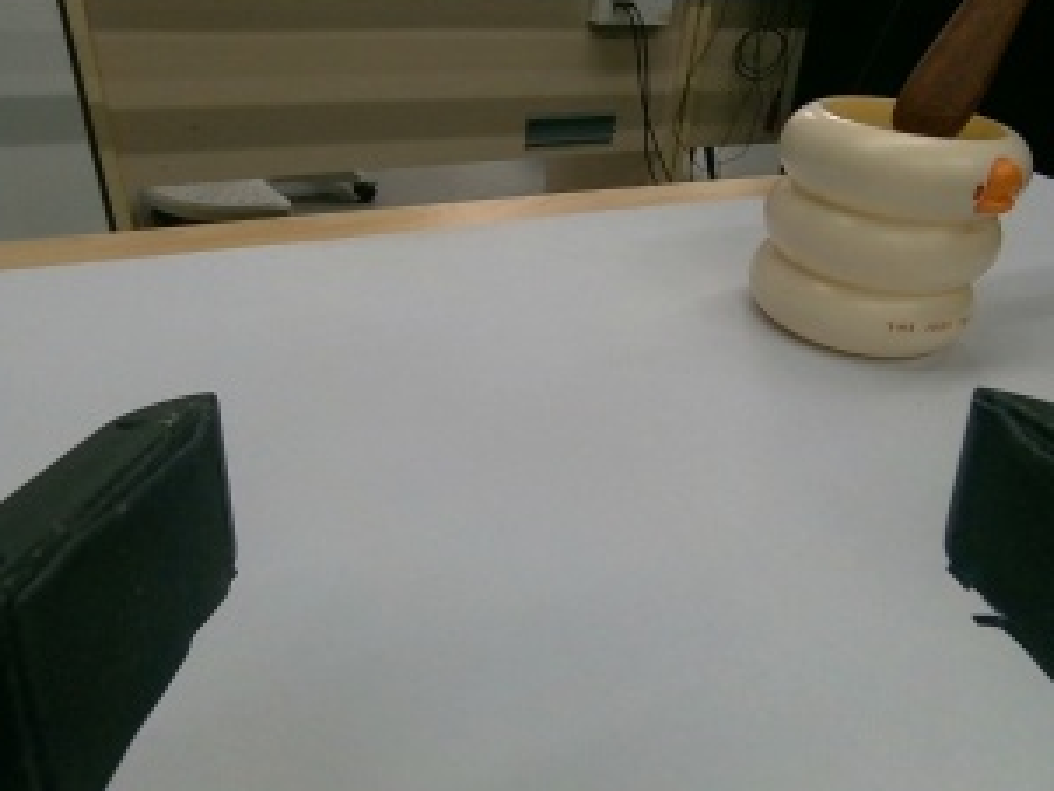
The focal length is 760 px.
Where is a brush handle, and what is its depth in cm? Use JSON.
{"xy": [954, 71], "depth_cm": 32.2}
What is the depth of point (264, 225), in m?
0.483
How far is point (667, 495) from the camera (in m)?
0.257
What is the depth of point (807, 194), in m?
0.332
